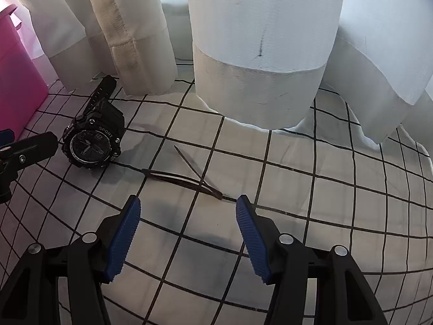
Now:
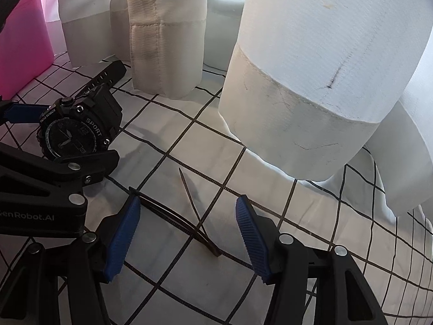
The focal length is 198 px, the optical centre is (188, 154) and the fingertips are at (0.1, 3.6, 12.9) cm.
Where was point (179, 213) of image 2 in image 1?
[185, 175]
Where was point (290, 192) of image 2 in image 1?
[267, 141]
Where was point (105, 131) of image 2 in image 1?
[115, 132]
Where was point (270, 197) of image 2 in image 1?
[252, 148]
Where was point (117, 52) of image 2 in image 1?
[103, 68]
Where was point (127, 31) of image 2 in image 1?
[108, 51]
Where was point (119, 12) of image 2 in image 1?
[96, 36]
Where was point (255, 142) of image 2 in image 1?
[229, 110]
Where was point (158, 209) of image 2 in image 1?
[168, 178]
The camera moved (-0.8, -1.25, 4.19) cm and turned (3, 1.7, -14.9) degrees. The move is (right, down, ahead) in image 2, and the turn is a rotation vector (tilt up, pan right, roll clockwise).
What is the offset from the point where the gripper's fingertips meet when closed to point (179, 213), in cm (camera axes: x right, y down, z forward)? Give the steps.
Same point in image 1: (185, 175)
Lens distortion: small
Corrected for the turn = (185, 175) rotated by (-3, -1.7, 14.9) degrees = (172, 183)
Disparity in y = 183 − 213 = -30 px
Pixels from centre = 183 − 154 = 29 px
Depth = (focal length × move down − pixels from centre × move ahead) ÷ disparity = (198 × (-1.25) − 29 × 4.19) ÷ (-30) = (-247.5 − 121.51) ÷ (-30) = -369.01 ÷ (-30) = 12.3 cm
Right of the camera = (x − centre x) × depth ÷ focal length = (179 − 188) × 12.3 ÷ 198 = -0.6 cm
Down from the camera = (y − centre y) × depth ÷ focal length = (213 − 154) × 12.3 ÷ 198 = 3.7 cm
Offset = (right, down, depth) − fingertips = (-0.6, 3.7, 12.3) − (0.1, 3.6, 12.9) = (-0.7, 0.1, -0.6) cm
Would closing now pinch that exact spot? yes
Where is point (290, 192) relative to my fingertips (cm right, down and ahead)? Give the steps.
Same point in image 1: (267, 141)
Lens distortion: too large to triangulate
Depth by eye ≈ 12.8 cm
Right of the camera ≈ 7.3 cm
Down from the camera ≈ 2.8 cm
Offset = (right, down, depth) − fingertips = (7.3, 2.8, 12.8) − (0.1, 3.6, 12.9) = (7.2, -0.8, -0.1) cm
Would closing now pinch that exact spot? no
